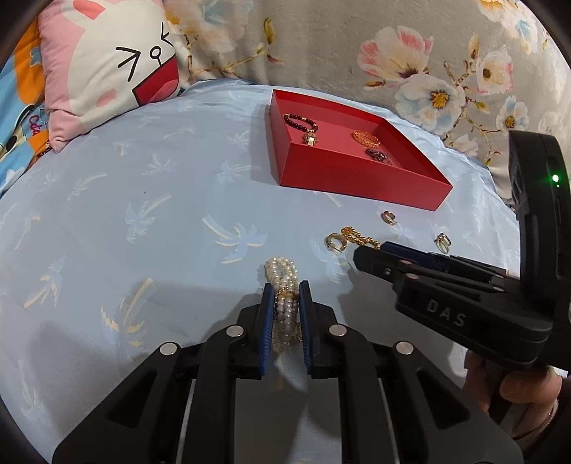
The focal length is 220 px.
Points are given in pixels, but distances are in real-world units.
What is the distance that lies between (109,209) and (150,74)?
343 mm

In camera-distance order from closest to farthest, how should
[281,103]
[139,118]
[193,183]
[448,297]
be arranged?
[448,297]
[193,183]
[139,118]
[281,103]

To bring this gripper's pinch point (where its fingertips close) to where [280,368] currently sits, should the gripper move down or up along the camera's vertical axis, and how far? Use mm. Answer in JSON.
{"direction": "down", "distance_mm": 41}

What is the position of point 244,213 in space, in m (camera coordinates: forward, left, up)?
(0.180, 0.034, 0.015)

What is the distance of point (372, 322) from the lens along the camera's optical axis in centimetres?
13.6

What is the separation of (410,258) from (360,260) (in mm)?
43

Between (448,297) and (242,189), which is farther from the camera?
(242,189)

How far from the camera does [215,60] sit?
404mm

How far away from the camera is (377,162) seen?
0.202 metres

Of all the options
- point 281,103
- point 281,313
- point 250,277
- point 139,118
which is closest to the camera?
point 281,313

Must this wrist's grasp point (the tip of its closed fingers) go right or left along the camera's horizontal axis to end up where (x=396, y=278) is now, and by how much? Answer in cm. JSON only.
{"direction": "right", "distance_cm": 6.6}

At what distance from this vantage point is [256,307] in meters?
0.097

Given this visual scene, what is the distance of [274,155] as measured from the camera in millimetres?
257

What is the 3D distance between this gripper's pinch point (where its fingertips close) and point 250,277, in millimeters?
26

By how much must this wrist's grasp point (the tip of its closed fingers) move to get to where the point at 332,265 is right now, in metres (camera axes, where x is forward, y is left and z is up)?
(0.033, -0.036, 0.009)

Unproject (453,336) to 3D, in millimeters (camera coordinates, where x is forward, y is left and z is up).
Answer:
(62, -69, -43)

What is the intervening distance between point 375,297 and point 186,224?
154mm

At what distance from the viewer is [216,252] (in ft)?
0.483

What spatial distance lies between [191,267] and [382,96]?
596 millimetres

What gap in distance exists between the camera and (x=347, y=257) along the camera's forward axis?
172 millimetres

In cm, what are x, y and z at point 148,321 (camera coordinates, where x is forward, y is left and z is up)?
(10.2, 8.0, -5.3)

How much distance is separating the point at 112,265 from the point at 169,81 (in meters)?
0.463

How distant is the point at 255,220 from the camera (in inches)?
6.94

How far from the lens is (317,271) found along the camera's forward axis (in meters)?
0.157

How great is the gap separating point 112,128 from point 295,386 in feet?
1.328

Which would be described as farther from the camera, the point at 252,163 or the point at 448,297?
the point at 252,163

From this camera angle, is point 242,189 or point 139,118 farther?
point 139,118
